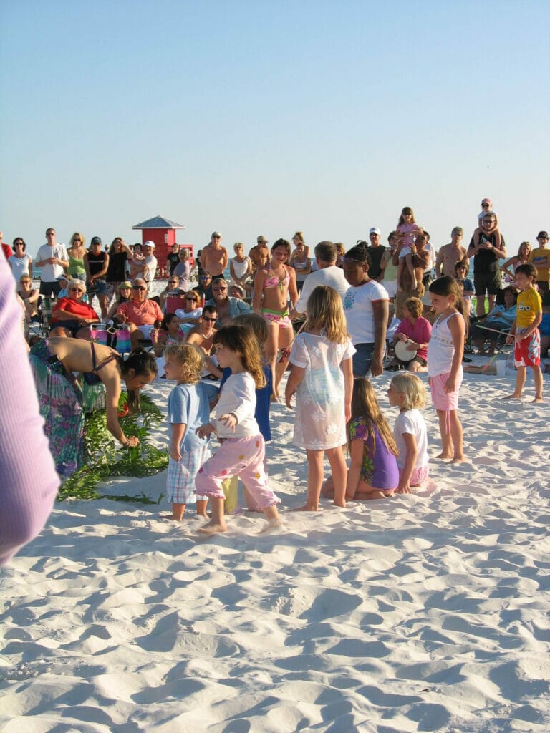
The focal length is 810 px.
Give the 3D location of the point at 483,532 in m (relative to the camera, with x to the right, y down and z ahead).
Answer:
(1.24, 1.00, 4.87)

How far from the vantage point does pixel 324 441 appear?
5.19m

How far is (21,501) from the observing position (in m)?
1.07

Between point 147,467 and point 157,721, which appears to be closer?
point 157,721

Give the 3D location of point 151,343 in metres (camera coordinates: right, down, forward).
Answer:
(-1.71, -0.31, 11.29)

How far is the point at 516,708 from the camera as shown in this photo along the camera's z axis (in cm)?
274

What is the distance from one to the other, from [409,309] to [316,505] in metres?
5.77

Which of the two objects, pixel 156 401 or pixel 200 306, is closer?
pixel 156 401

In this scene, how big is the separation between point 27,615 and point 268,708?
138 centimetres

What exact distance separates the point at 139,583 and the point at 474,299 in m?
13.7

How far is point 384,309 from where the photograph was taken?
6316 millimetres

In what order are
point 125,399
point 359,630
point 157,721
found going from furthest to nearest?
point 125,399 → point 359,630 → point 157,721

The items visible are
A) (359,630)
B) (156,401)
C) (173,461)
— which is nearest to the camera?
(359,630)

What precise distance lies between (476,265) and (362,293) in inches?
291

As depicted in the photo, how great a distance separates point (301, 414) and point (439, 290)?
1862 mm

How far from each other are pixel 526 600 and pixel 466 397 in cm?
576

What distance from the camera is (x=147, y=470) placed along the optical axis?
6.17 meters

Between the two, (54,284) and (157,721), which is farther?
(54,284)

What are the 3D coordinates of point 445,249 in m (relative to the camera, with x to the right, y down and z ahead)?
(2.79, -1.92, 13.32)

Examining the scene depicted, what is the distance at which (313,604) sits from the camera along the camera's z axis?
3.78 meters

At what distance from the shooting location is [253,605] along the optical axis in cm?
375

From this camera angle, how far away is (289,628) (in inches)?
138

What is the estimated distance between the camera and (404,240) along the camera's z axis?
42.3ft
